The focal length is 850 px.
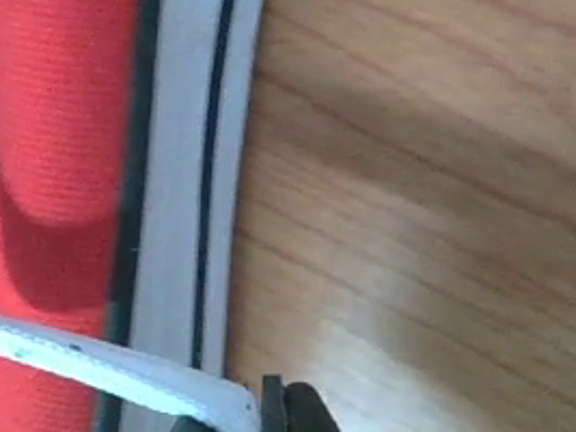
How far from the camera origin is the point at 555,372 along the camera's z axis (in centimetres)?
10.8

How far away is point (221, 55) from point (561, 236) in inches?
1.91

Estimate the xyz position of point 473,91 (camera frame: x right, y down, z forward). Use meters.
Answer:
(0.024, -0.016, 0.108)

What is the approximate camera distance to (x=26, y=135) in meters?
0.098

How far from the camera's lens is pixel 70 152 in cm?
9.8

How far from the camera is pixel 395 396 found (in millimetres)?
118

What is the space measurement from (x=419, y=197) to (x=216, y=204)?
0.027 metres

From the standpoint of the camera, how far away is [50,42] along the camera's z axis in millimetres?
95

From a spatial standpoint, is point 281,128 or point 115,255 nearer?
point 115,255

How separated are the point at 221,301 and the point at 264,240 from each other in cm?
1.1

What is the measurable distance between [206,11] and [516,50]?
39mm

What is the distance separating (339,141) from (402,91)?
0.011 m

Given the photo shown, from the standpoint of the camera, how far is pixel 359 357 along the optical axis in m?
0.120

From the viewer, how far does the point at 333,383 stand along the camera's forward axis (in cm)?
12.2

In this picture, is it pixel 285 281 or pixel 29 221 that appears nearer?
pixel 29 221

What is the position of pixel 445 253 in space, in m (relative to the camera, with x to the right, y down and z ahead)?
(0.020, 0.005, 0.112)

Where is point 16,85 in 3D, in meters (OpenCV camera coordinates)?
(-0.032, -0.015, 0.097)

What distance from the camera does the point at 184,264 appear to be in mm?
111

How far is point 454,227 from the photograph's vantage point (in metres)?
0.111
